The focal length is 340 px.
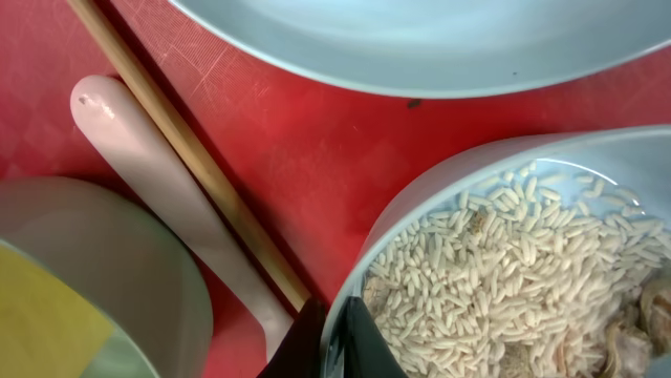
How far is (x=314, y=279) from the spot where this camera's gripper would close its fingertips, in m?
0.029

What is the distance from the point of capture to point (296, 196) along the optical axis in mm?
111

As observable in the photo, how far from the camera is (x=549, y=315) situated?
0.108 m

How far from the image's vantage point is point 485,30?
8.0 centimetres

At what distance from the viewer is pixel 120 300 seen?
0.080 meters

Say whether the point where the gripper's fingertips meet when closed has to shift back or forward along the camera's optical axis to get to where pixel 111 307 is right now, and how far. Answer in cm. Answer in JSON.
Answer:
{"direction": "back", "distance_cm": 1.8}

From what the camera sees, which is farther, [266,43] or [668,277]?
[668,277]

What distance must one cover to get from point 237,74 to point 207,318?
8.3 cm

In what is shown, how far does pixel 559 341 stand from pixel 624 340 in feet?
0.058

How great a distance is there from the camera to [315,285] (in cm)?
12.3

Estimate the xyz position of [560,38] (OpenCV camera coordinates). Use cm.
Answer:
(5.0, -3.3, 7.4)

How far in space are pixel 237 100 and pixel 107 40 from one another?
0.126ft

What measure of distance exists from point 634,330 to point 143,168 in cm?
16.2

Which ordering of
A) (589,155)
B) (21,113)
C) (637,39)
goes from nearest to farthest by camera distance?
(637,39) < (589,155) < (21,113)

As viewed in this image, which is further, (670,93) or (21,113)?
(21,113)

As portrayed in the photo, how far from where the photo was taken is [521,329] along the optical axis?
0.362 feet

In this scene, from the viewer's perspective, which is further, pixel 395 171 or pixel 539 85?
pixel 395 171

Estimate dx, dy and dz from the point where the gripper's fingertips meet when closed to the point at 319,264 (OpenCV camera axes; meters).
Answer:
(-0.004, -0.008, 0.025)

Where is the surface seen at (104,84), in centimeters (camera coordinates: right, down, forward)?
(-6.7, -3.0, 9.9)

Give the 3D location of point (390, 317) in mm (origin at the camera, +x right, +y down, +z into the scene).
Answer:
(19, 42, 111)

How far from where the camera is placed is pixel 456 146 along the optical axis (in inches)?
3.85

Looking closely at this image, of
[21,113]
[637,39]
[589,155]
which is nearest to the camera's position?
[637,39]

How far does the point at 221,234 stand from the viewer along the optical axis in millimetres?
114

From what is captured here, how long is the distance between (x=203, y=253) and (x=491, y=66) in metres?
0.104

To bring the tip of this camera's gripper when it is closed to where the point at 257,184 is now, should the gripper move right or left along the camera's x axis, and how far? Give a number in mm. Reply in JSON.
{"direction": "left", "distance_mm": 24}

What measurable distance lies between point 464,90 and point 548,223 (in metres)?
0.053

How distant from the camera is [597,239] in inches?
3.90
